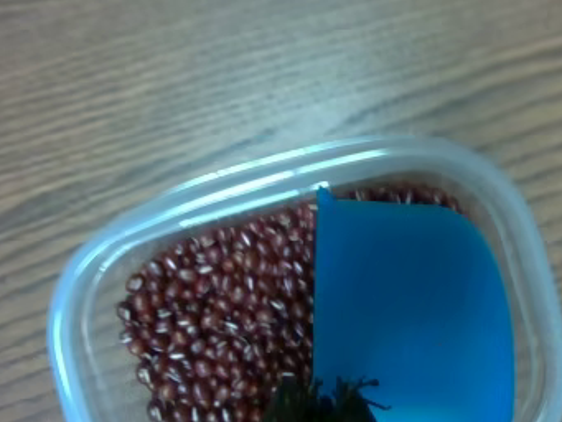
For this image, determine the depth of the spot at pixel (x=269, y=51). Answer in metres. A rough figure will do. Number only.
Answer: 0.24
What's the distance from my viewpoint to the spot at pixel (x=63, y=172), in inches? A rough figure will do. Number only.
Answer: 10
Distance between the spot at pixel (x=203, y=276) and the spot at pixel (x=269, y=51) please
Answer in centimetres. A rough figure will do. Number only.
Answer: 10
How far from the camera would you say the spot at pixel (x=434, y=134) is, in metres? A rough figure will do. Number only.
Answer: 0.23
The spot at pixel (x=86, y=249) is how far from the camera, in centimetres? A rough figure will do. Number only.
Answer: 18
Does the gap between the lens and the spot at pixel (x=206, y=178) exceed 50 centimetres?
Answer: no
